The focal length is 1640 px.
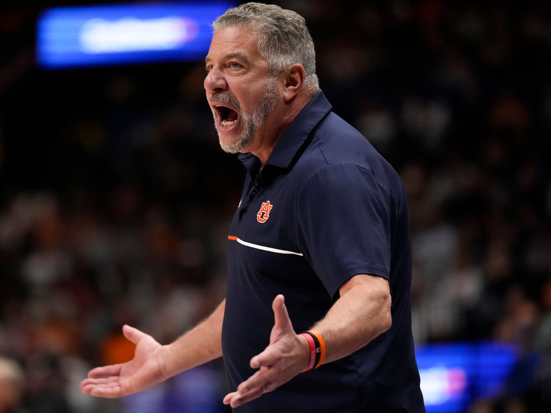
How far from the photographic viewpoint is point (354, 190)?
14.3ft

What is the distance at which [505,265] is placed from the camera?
50.4 feet

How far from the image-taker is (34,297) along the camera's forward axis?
1739 centimetres

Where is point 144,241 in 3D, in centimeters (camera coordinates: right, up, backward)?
(-152, -40, -1901)

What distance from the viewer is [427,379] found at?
14.0m

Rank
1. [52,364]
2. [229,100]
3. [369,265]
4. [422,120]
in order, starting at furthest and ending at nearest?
1. [422,120]
2. [52,364]
3. [229,100]
4. [369,265]

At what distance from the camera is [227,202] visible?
19497 mm

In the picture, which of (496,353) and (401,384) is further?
(496,353)

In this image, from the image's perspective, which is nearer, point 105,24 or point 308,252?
point 308,252

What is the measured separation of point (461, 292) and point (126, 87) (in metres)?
8.19

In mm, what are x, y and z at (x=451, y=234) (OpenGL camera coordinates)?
(1825, -285, -17011)

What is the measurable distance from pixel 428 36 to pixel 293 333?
1643 centimetres

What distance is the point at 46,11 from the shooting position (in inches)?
822

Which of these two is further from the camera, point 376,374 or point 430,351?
point 430,351

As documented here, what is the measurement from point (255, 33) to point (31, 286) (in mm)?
13025

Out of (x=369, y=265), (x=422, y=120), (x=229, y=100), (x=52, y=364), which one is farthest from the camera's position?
(x=422, y=120)

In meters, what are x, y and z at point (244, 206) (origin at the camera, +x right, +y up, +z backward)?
(-0.10, 0.00, -5.27)

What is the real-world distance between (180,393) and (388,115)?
18.9 feet

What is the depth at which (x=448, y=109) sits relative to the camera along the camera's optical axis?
19.1m

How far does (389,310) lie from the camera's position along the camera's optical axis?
13.8ft

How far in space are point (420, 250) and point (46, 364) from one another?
15.8 ft

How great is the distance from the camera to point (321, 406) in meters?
4.68

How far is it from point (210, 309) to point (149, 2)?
5.90 m
